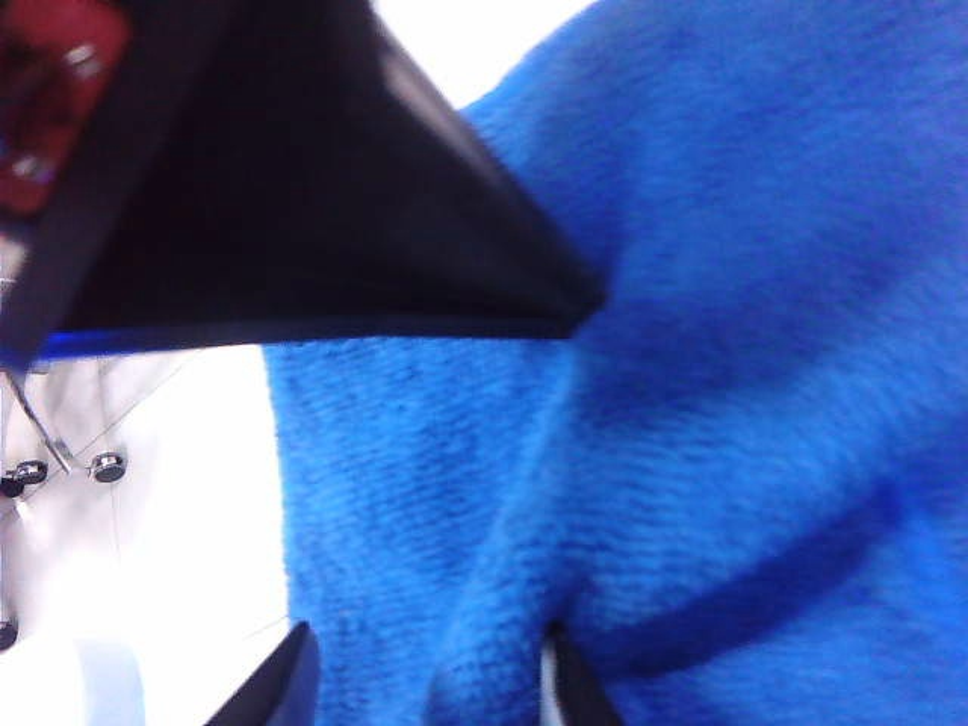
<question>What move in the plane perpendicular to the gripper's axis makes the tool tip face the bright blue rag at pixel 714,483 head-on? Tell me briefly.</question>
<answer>Shift it 40 mm right and 16 mm up.</answer>
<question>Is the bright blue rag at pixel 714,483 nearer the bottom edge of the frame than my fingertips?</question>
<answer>No.</answer>
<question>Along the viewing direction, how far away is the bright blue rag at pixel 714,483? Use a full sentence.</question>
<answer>The bright blue rag at pixel 714,483 sits about 98 mm away.</answer>
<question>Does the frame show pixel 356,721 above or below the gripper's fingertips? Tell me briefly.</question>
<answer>Pixel 356,721 appears below the gripper's fingertips in the frame.</answer>
